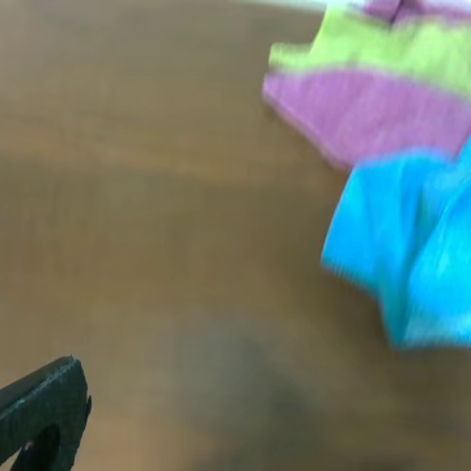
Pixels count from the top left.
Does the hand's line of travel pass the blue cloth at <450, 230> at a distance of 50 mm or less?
No.

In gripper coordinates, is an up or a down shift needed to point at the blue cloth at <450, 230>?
Down.

